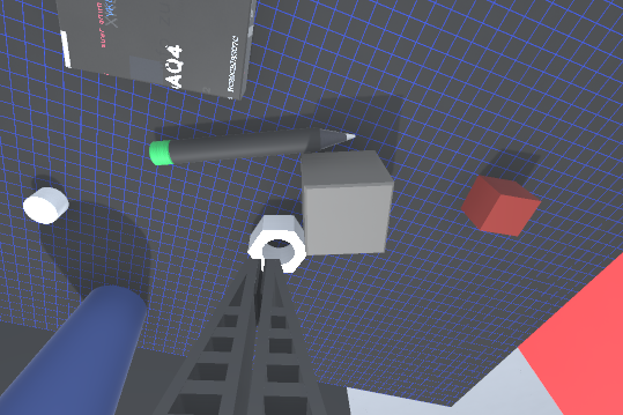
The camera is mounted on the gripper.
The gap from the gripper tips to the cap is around 19.4 centimeters.
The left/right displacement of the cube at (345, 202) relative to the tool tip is 3.8 centimeters right.
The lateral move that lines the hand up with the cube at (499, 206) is 14.1 centimeters right.
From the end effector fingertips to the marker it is 11.0 centimeters.
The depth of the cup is 20.0 centimeters.
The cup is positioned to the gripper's left.
